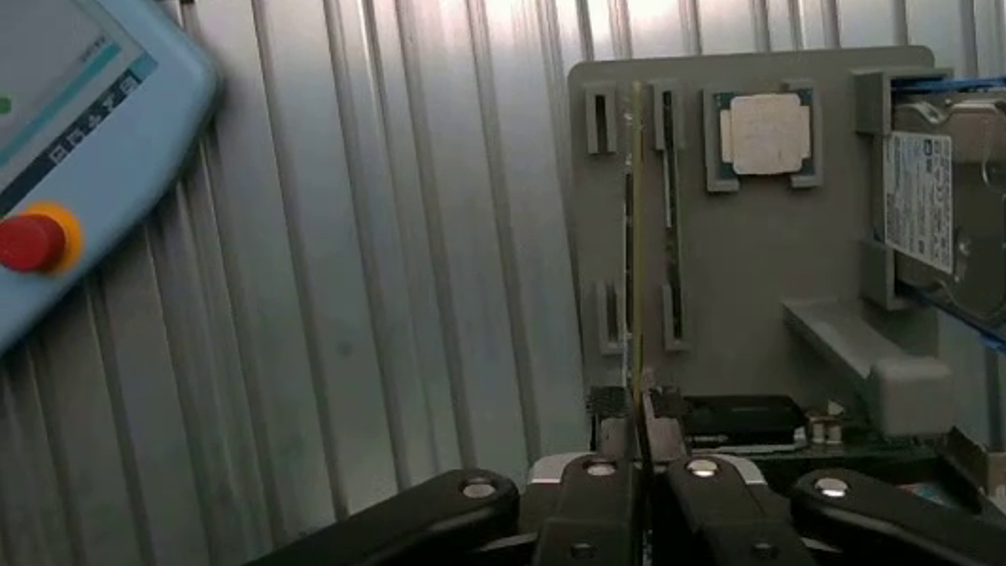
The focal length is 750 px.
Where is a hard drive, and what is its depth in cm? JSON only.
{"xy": [976, 231], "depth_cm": 30.6}
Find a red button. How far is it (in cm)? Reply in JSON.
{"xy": [31, 241], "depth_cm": 36.6}
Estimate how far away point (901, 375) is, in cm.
29.3
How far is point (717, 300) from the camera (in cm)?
42.7
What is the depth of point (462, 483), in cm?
10.0
